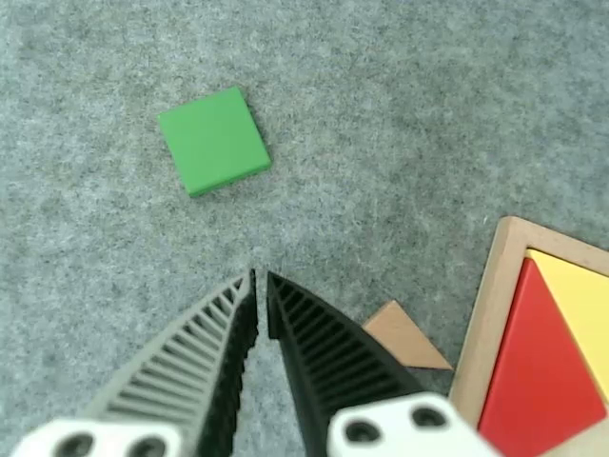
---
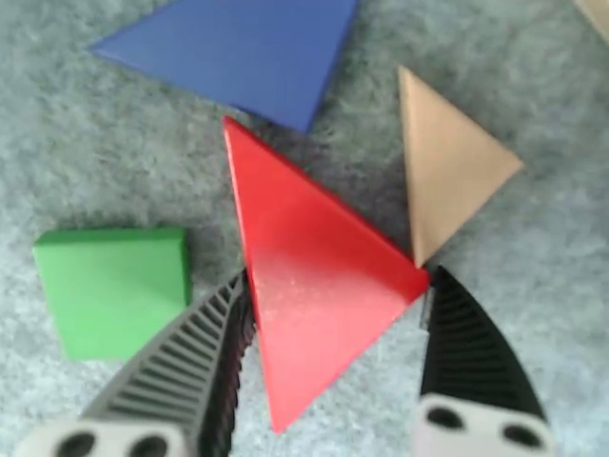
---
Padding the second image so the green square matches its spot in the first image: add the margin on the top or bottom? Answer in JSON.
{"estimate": "bottom"}

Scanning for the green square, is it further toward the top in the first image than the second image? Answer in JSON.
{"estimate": "yes"}

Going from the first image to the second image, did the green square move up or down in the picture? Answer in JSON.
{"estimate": "down"}

